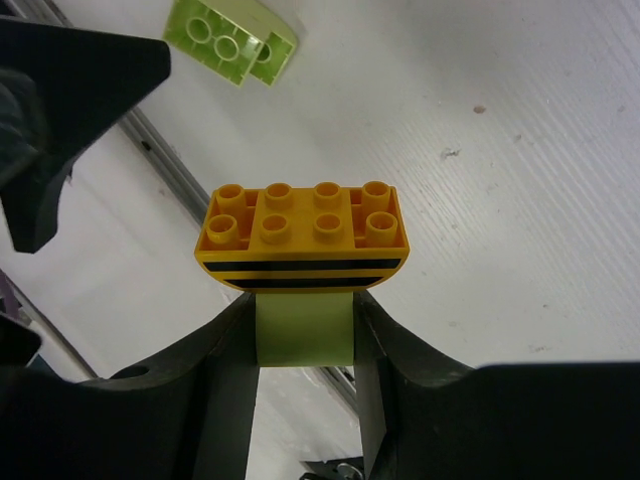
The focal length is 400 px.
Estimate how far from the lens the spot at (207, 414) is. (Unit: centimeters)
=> 7
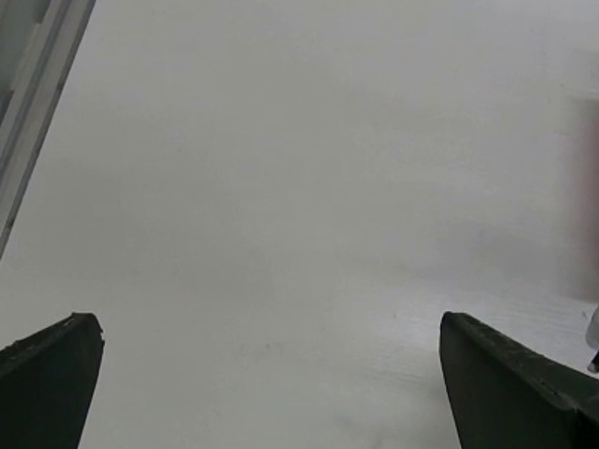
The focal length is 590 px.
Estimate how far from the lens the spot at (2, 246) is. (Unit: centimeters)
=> 41
